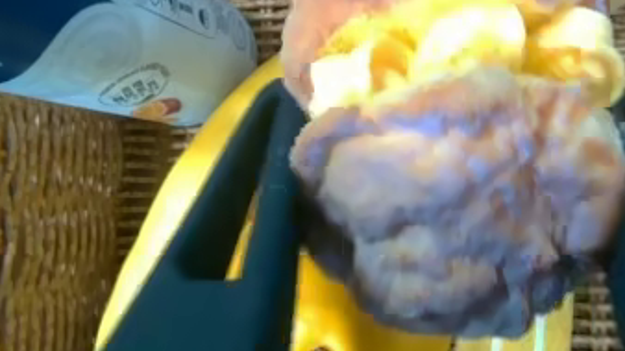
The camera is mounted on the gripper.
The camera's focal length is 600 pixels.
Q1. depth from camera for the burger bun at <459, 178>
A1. 8.1cm.

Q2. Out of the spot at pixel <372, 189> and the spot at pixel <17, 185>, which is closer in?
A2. The spot at pixel <372, 189>.

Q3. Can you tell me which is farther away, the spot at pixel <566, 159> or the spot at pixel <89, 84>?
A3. The spot at pixel <89, 84>.

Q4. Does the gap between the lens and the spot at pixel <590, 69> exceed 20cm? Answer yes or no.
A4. No.

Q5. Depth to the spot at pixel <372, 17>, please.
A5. 9.2cm.

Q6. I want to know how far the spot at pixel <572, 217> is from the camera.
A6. 8.4cm.

